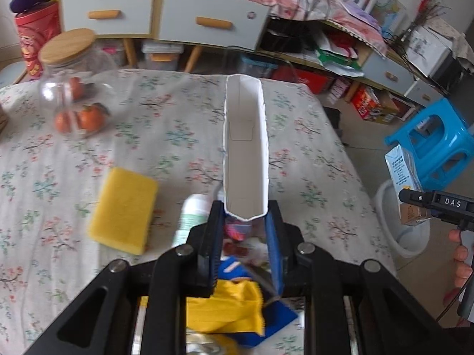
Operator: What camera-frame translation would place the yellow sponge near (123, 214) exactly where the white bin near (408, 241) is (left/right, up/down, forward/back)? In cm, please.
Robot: Right: 52.8 cm, down: 15.8 cm, forward: 20.6 cm.
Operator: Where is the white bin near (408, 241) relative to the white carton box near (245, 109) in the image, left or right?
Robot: Right.
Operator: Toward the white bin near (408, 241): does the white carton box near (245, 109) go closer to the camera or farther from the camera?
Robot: Farther.
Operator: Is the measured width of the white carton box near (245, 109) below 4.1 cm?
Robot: Yes.
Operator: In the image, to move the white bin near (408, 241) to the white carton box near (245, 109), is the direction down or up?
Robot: Up.
